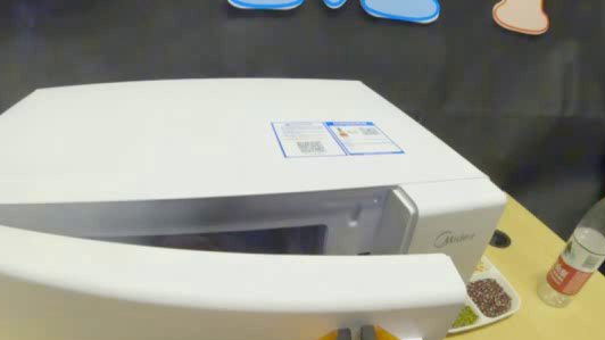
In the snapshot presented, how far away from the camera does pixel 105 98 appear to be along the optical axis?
0.33m

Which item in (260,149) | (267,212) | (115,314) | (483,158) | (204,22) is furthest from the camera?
(483,158)

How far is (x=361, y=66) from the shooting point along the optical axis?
0.57 meters

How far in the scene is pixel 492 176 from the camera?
71.9 cm

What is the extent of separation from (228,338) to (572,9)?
926mm

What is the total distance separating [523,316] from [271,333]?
1.532ft

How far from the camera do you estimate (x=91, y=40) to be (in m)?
0.42

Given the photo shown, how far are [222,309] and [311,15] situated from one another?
19.92 inches

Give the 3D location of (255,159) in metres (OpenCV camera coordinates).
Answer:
(-0.031, -0.007, 0.234)

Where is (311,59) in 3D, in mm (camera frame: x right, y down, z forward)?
(10, -196, 547)

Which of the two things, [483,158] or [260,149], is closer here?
[260,149]

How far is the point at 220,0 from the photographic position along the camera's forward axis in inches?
18.17

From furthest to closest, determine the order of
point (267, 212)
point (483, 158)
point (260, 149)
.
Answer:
point (483, 158) > point (260, 149) > point (267, 212)

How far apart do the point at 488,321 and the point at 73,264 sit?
47.7cm

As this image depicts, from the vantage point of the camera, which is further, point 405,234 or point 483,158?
point 483,158

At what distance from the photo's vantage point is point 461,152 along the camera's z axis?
68.0cm

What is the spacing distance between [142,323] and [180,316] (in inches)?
0.78

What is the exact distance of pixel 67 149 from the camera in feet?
0.74

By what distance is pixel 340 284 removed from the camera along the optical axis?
0.439ft

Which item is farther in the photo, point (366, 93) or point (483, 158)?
point (483, 158)

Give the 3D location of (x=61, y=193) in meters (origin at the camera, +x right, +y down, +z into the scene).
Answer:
(-0.140, 0.015, 0.177)

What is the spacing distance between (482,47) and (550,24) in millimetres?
213

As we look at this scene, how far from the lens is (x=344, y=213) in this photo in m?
0.22
